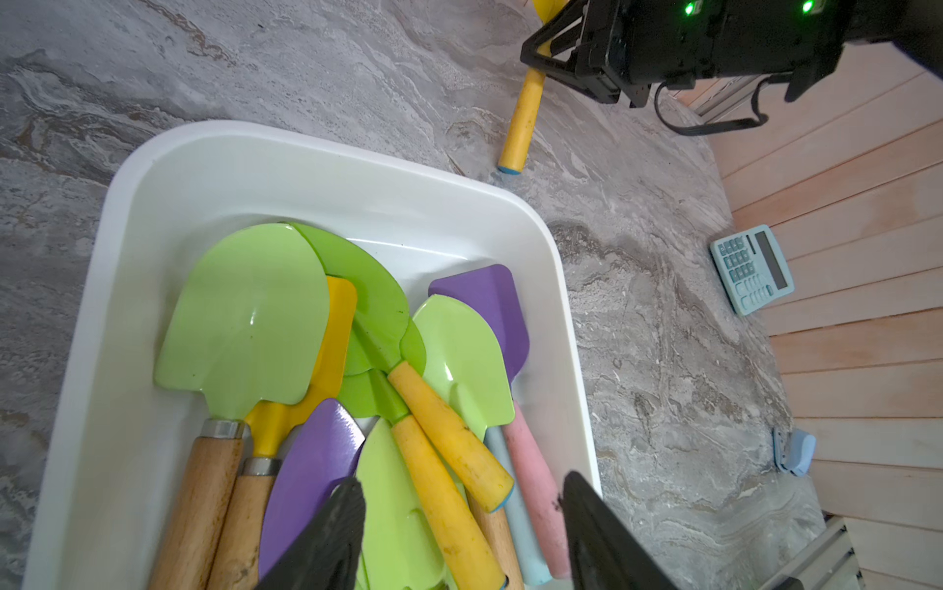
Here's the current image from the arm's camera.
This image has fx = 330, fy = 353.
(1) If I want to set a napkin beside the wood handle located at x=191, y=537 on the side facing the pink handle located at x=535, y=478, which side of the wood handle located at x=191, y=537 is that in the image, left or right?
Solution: Right
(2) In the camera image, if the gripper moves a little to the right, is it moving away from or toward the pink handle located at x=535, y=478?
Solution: Toward
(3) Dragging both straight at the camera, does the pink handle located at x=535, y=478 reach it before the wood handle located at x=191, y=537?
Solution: No
